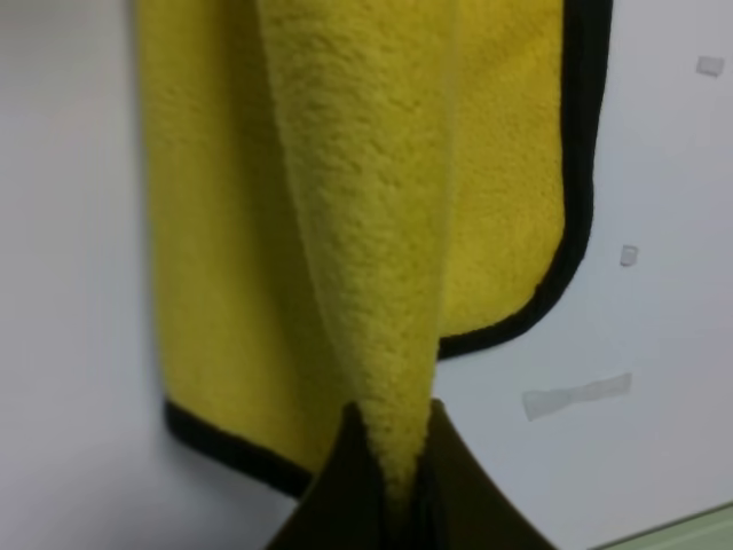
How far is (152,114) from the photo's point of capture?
188 millimetres

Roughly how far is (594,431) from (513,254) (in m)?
0.081

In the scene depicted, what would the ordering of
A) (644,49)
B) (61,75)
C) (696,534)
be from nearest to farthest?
(61,75) → (644,49) → (696,534)

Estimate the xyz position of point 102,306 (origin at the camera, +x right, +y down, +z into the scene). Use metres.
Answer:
(-0.077, 0.009, 0.204)

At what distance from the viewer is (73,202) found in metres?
0.196

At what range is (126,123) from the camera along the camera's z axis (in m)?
0.195

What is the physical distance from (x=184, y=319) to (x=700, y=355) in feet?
0.614

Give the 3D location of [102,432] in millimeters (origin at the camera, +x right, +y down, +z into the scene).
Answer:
(-80, 47, 212)

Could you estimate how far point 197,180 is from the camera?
19.0 centimetres

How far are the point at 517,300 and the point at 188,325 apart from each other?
10.3 cm

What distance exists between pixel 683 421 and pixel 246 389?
16.9 cm

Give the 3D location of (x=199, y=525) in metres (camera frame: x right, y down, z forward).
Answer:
(-0.054, 0.080, 0.226)

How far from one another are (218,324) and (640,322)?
15.0 cm

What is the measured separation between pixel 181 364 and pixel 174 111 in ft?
0.230

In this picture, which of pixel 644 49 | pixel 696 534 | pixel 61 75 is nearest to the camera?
pixel 61 75

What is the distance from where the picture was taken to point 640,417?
0.856ft

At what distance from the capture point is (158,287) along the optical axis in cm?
19.8

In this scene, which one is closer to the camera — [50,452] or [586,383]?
[50,452]

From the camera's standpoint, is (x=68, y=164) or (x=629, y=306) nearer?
(x=68, y=164)

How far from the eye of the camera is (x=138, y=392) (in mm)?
212

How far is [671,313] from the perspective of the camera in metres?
0.254

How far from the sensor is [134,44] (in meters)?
0.191
